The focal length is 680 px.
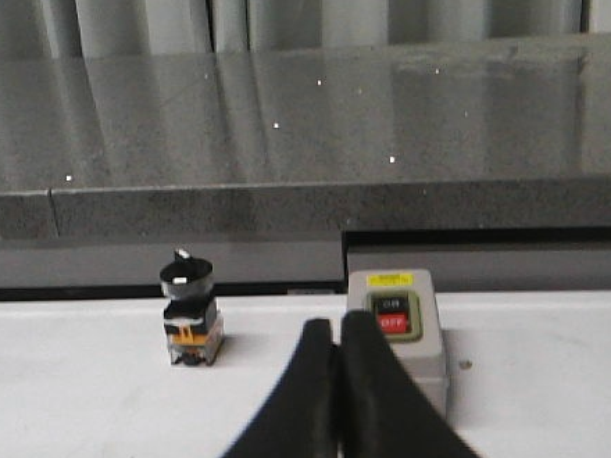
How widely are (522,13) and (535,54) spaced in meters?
0.192

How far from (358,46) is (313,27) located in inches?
4.35

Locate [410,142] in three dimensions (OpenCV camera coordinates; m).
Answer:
(0.090, -0.075, 0.581)

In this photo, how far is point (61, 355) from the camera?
19.66 inches

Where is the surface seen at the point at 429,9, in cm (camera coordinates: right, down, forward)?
(20.4, -36.2, 109.9)

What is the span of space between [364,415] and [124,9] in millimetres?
1150

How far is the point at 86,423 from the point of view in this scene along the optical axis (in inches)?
16.93

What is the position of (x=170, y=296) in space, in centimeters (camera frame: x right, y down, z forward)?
(-8.8, 4.3, 45.3)

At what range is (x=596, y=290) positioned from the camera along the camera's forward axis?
524 millimetres

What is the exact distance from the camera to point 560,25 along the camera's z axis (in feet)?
3.416

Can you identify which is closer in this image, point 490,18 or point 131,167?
point 131,167

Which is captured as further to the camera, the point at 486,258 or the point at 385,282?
the point at 486,258

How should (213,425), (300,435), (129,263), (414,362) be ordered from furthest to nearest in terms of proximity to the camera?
1. (129,263)
2. (213,425)
3. (414,362)
4. (300,435)

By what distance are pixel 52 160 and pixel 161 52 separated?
0.564 metres

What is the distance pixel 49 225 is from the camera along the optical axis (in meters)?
0.538

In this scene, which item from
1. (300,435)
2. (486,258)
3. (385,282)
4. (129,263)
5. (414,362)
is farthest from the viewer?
(129,263)

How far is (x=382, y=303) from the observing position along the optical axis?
16.72 inches

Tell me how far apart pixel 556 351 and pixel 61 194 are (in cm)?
37.3

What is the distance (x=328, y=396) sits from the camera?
0.287 feet

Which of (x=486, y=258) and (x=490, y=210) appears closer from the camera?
(x=490, y=210)

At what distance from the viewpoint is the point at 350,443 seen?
89 millimetres

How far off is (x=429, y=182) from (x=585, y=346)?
0.494 feet

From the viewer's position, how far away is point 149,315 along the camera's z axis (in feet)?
1.772
